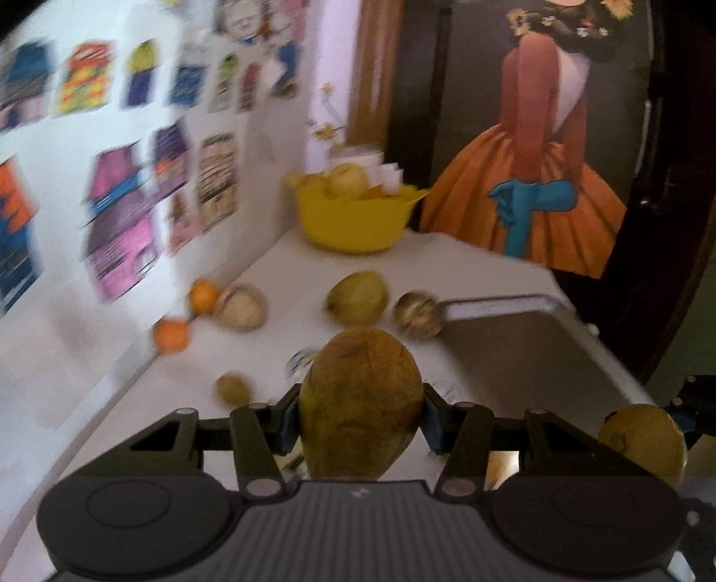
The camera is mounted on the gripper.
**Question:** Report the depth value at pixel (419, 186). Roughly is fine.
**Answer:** 79 centimetres

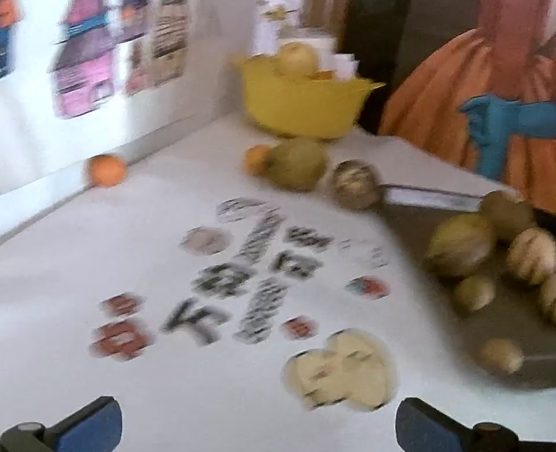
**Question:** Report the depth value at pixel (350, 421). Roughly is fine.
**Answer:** 20 centimetres

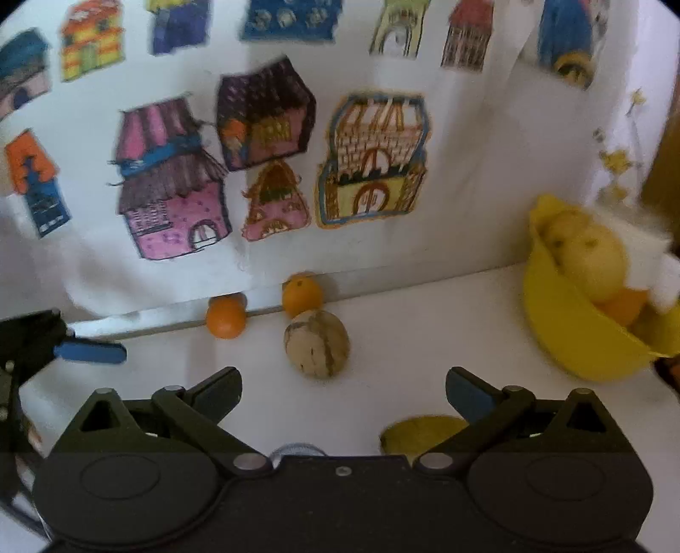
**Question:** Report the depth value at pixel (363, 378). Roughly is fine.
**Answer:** 24 centimetres

